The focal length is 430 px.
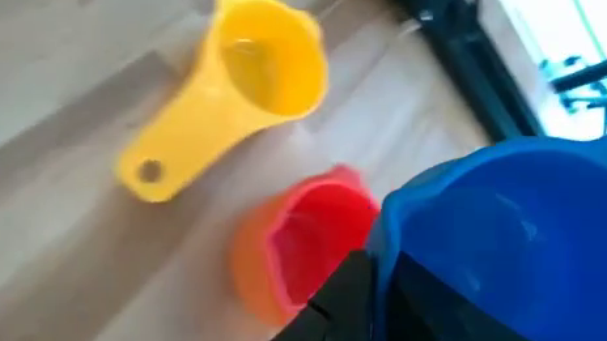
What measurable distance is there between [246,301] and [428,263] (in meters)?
0.14

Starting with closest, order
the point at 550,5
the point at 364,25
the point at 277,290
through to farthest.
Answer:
the point at 277,290 < the point at 364,25 < the point at 550,5

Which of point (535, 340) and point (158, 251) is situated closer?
point (535, 340)

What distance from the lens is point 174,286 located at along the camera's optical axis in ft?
0.72

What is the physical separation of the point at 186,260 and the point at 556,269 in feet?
0.57

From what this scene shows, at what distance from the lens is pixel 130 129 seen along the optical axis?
8.97 inches

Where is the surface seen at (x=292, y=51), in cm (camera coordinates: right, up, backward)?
(-0.6, 7.3, -26.6)

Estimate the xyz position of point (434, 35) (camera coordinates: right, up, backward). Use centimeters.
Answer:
(11.9, 12.1, -38.2)

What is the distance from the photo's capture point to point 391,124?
343 mm

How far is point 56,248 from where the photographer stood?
197 millimetres

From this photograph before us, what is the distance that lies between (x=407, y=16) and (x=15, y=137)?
1.037ft

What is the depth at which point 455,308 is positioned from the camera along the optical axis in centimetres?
6.9

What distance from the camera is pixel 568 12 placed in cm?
257.1

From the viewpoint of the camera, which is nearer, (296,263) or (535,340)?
(535,340)

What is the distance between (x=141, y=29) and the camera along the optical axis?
0.24 metres

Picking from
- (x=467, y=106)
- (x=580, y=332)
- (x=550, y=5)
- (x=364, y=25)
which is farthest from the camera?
(x=550, y=5)

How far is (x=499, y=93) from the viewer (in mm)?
423

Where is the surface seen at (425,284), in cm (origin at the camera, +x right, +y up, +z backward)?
(2.4, -2.2, -8.1)

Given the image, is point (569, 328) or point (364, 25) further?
point (364, 25)

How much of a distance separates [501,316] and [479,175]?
46 millimetres

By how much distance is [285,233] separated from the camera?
0.26 meters

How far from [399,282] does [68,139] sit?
186 millimetres

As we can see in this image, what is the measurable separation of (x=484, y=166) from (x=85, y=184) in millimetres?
182
